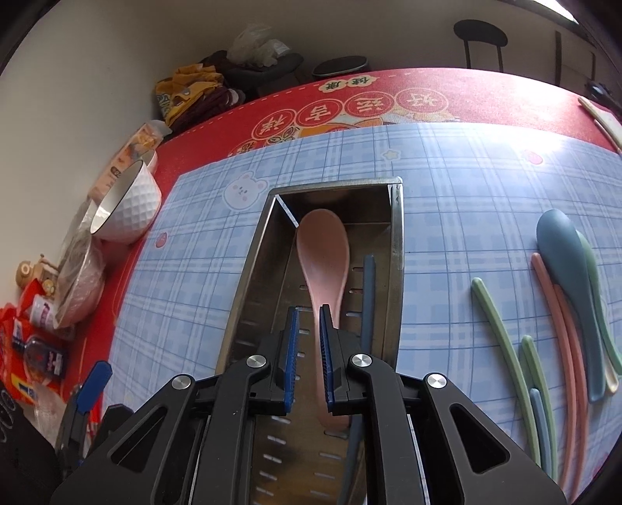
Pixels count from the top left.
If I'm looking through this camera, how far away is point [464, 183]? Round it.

16 centimeters.

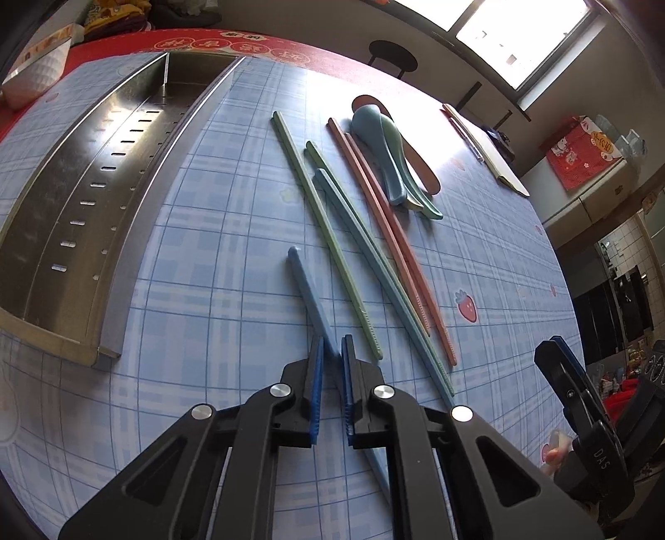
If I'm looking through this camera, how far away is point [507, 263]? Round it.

26 centimeters.

